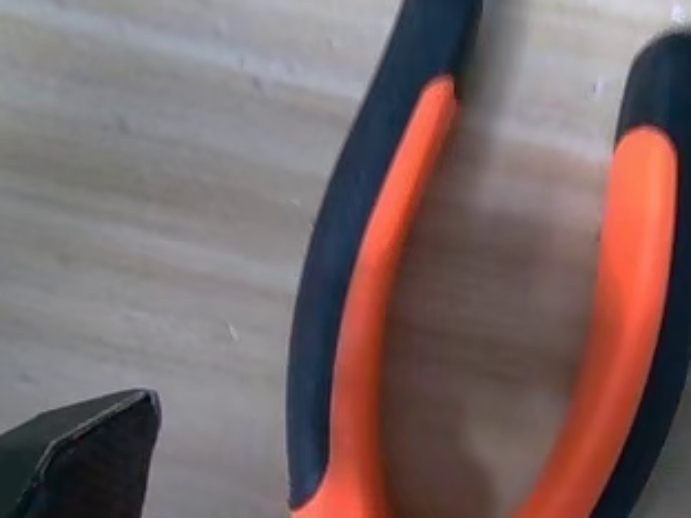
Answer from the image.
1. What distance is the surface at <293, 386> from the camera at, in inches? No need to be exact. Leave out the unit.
5
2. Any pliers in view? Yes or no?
Yes.
